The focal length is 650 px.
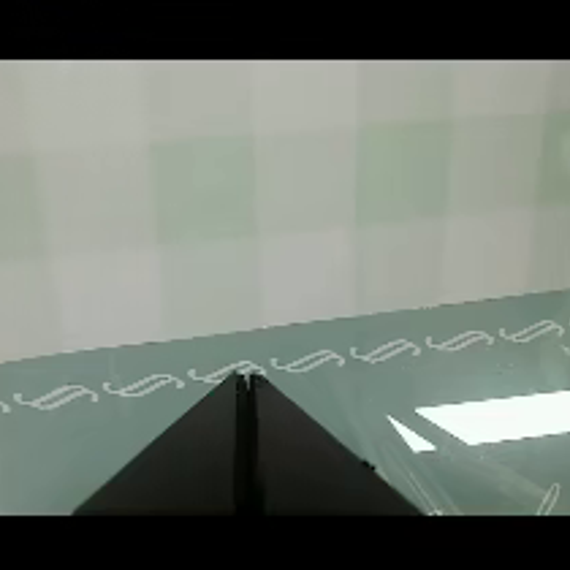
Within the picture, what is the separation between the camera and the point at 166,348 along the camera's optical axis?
0.260 m

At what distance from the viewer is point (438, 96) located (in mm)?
251

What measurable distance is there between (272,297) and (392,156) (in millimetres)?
72

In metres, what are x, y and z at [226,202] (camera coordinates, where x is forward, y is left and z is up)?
(0.246, 0.022, 0.031)

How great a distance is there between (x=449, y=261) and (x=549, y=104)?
7.2 centimetres

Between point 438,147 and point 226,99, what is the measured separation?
0.085 meters

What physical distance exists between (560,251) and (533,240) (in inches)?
0.59

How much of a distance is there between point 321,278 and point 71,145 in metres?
0.108

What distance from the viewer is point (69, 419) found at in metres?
0.260

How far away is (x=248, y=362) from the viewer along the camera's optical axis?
271 mm

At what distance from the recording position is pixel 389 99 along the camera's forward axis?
24.7 centimetres

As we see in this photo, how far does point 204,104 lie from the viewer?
0.761 ft

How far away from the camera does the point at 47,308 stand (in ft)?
0.798

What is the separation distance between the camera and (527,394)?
311 mm

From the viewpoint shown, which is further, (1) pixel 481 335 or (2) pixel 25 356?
(1) pixel 481 335

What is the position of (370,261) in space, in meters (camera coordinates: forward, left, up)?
(0.268, -0.035, 0.009)

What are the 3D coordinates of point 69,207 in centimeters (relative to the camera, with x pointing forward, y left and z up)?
(23.3, 7.8, 2.8)

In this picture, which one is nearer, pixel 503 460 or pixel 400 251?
pixel 400 251

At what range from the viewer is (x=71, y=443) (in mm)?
264

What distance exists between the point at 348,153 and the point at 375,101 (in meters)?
0.021
